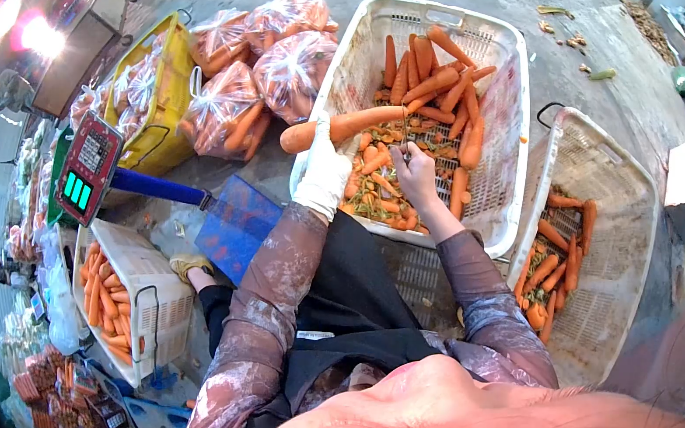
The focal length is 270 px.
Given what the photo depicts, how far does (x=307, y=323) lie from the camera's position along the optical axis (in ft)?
1.383

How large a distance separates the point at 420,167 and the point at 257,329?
0.348 m

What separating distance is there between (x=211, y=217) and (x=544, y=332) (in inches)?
48.66

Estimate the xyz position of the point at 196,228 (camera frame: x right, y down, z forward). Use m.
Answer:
(-0.606, 0.056, 0.993)

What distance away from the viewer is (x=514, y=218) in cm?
45.7

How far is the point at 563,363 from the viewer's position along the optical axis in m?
0.516

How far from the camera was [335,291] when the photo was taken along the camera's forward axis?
1.333 ft

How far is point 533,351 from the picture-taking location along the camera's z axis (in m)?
0.209

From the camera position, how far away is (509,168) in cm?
51.0

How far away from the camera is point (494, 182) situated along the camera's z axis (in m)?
0.598

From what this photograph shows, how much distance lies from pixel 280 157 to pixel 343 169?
0.604 metres

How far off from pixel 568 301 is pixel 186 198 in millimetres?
1358

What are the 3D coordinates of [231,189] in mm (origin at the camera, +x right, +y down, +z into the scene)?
(-388, -87, 878)

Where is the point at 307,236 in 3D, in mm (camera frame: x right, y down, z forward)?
(-47, 30, 363)

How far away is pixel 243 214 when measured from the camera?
0.857 meters

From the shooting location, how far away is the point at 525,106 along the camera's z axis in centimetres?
47.6

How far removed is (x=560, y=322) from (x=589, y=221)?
0.374 m

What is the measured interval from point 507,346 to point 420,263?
0.582 metres
